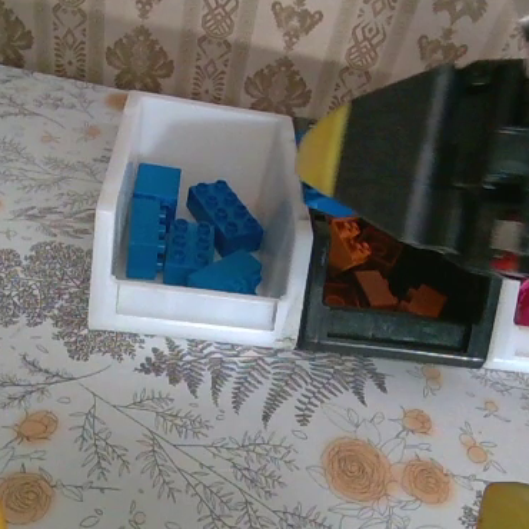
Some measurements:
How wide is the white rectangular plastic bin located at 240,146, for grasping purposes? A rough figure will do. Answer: 12 centimeters
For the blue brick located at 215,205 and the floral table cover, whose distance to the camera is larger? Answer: the blue brick
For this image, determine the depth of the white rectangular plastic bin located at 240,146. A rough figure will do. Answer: 42 centimeters
